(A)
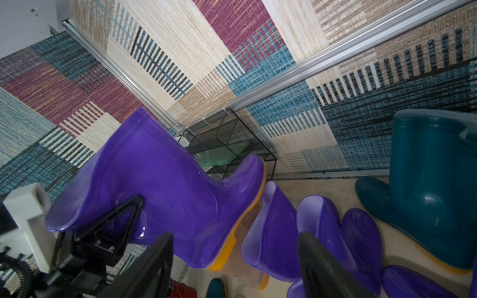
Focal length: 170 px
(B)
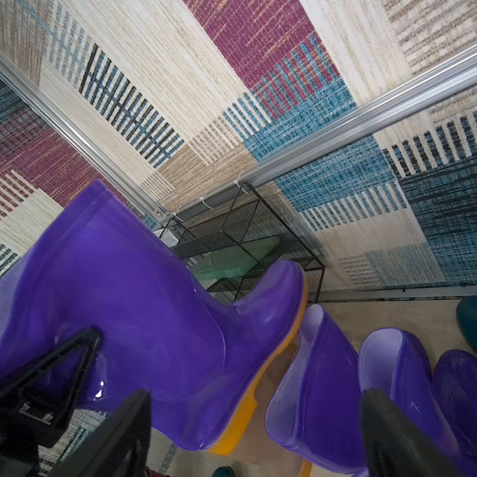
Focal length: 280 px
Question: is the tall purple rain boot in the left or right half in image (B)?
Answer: left

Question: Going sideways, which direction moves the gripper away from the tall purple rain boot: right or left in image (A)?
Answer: right

